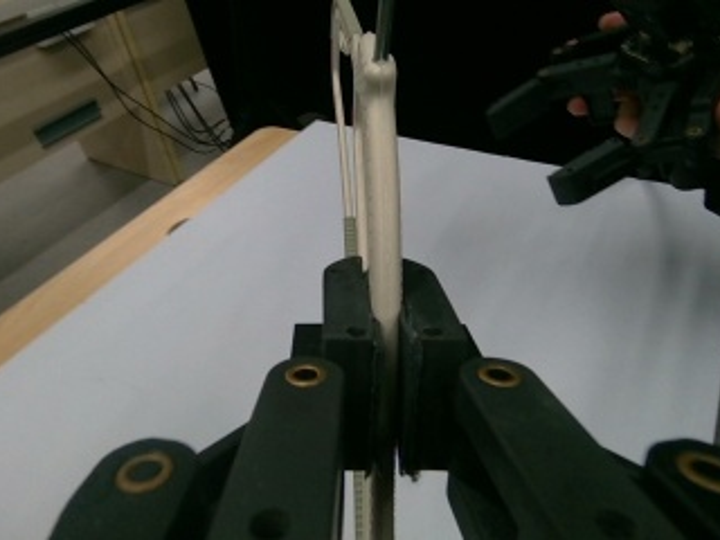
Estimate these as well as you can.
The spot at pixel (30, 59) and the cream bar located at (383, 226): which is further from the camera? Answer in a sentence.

Of the spot at pixel (30, 59) and the cream bar located at (383, 226), the one sitting further away is the spot at pixel (30, 59).

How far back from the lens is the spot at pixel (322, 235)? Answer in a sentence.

In this image, the depth of the spot at pixel (322, 235) is roughly 0.50 m.

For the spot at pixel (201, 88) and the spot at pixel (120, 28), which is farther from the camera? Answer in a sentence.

In this photo, of the spot at pixel (201, 88) and the spot at pixel (120, 28), the more distant one is the spot at pixel (201, 88).

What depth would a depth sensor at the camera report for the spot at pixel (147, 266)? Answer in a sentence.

The spot at pixel (147, 266) has a depth from the camera of 0.49 m.

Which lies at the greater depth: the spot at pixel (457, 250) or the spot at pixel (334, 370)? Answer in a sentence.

Between the spot at pixel (457, 250) and the spot at pixel (334, 370), the greater distance from the camera belongs to the spot at pixel (457, 250).

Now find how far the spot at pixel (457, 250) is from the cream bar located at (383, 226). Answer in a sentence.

The cream bar located at (383, 226) and the spot at pixel (457, 250) sit about 0.39 m from each other.

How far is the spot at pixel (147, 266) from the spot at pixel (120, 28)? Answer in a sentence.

The distance from the spot at pixel (147, 266) to the spot at pixel (120, 28) is 1.26 m.

